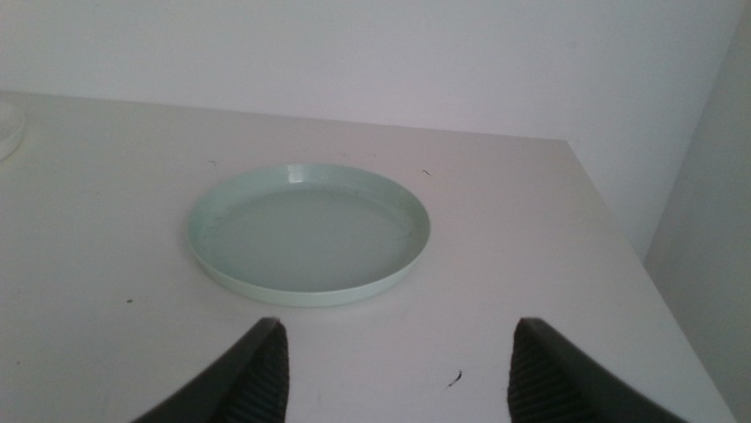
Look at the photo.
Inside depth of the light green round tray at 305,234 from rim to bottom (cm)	1.6
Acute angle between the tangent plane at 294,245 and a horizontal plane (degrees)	1
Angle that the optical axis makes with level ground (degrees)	30
